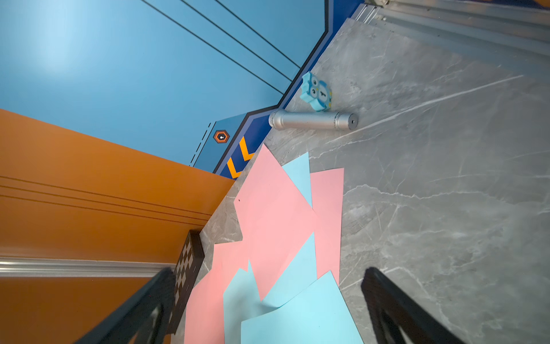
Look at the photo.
Can you tell me the distance from the gripper's fingers to the light blue paper at <314, 318>, in millimeters? Reply in plain English.
About 268 mm from the light blue paper at <314, 318>.
Tell me whether the metal cylinder at <283, 119> sits left of the fingers.
No.
In the direction the gripper is pointing, how far off is the metal cylinder at <283, 119>, in millimeters? Reply in plain English.
Around 389 mm forward.
